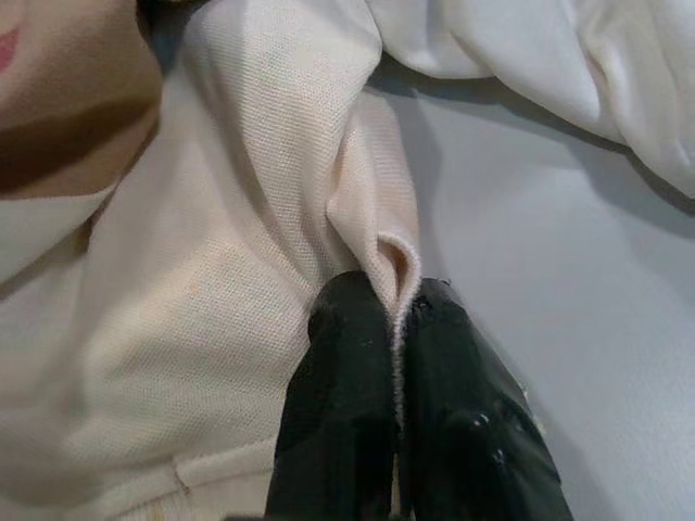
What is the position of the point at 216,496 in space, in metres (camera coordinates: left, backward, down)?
(0.030, -0.098, 0.052)

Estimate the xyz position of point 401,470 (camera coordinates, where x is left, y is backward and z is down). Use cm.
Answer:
(-0.8, -6.8, 3.2)

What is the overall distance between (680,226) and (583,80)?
4.0cm

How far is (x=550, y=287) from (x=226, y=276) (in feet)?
0.241

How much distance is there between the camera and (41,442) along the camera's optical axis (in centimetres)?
9.4

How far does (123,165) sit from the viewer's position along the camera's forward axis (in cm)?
11.1

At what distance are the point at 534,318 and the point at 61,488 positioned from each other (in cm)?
11.4

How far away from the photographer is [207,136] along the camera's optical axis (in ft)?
0.366

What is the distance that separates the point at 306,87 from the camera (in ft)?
0.306

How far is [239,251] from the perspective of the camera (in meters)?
0.099

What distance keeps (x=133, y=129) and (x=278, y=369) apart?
70 millimetres

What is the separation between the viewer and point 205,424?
9.5 centimetres

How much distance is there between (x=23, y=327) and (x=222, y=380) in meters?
0.053

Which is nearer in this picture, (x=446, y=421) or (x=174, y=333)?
(x=446, y=421)

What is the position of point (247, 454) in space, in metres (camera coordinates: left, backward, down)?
(0.022, -0.096, 0.042)

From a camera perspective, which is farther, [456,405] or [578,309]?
[578,309]

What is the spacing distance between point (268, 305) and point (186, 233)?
0.096 feet

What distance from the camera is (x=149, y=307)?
9.4 cm

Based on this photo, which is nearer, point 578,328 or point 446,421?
point 446,421

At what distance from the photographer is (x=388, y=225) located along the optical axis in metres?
0.085

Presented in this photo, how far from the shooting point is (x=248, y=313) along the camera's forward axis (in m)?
0.092
